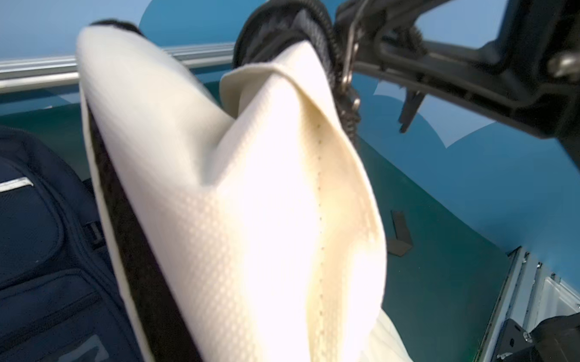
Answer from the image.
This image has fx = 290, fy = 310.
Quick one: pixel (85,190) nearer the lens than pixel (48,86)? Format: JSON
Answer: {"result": true}
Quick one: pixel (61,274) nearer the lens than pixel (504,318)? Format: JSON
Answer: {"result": true}
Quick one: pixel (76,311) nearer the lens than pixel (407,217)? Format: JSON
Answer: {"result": true}
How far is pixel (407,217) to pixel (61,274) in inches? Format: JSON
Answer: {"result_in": 19.2}
